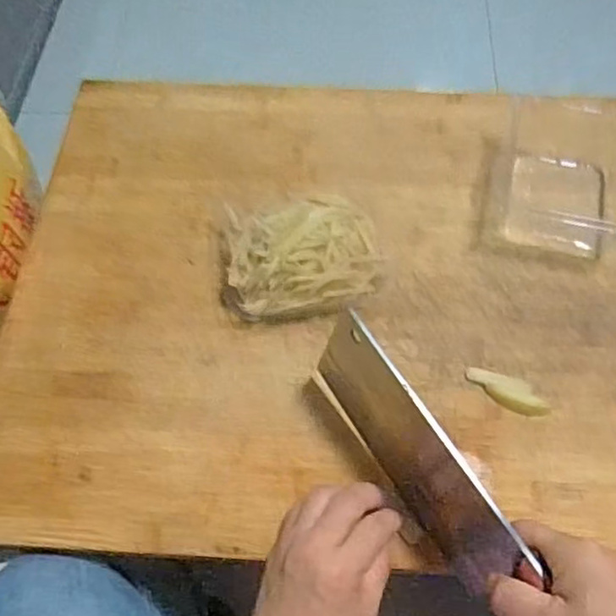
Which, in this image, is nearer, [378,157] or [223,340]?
[223,340]

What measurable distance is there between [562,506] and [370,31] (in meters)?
1.235

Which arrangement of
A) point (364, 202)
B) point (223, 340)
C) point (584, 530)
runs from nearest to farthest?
1. point (584, 530)
2. point (223, 340)
3. point (364, 202)

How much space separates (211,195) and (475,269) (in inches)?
9.62

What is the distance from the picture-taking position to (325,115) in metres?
0.630

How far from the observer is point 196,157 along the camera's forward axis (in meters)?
0.607

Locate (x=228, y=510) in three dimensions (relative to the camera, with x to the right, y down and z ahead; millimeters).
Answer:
(-57, 144, 456)

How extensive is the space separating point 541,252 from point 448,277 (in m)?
0.087

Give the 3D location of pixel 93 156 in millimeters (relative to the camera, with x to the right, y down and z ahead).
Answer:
(-204, -144, 612)

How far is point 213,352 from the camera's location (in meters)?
0.512

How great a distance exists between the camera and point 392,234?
56.3 cm

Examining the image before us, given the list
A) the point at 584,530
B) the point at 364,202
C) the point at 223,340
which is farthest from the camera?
the point at 364,202

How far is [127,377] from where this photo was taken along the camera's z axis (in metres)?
0.502

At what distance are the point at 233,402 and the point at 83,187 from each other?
10.18 inches

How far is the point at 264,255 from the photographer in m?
0.502

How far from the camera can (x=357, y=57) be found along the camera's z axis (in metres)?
1.452

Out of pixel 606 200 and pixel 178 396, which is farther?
pixel 606 200

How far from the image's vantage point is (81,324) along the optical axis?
52.5 centimetres

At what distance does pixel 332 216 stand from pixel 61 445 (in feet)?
0.885

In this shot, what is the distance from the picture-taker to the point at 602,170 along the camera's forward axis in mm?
595

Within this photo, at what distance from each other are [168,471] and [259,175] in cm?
28.2

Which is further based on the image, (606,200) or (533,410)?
(606,200)

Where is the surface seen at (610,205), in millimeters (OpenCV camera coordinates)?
(274, -93, 583)
